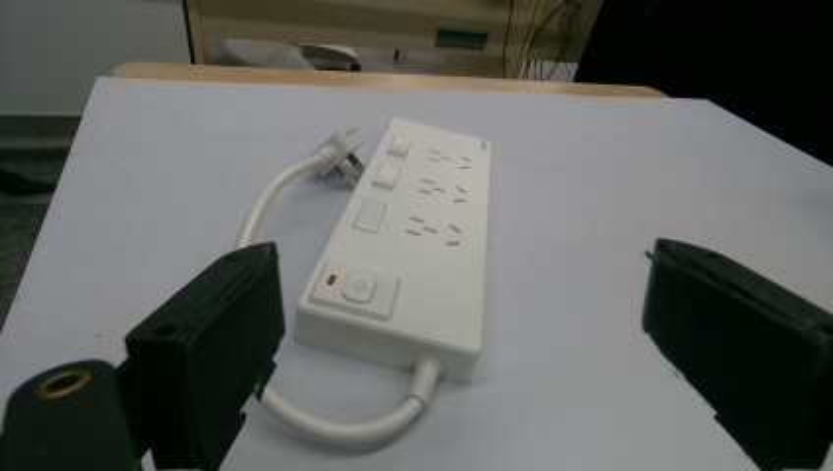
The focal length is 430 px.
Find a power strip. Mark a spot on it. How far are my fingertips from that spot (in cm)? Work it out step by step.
Where the fingertips would meet: pixel (453, 264), depth ≈ 11.4 cm
Power strip: pixel (391, 299), depth ≈ 20.1 cm
Ahead = object depth - fingertip depth = 20.1 - 11.4 = 8.7 cm
Right of the fingertips ≈ -2.1 cm
Down from the fingertips ≈ 2.2 cm
Distance = √(ahead² + right² + down²) = √(8.7² + (-2.1)² + 2.2²) = 9.2 cm
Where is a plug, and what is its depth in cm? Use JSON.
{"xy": [338, 161], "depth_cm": 29.0}
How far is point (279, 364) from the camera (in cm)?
19.3
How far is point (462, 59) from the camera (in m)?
2.001
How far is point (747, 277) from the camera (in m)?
0.075
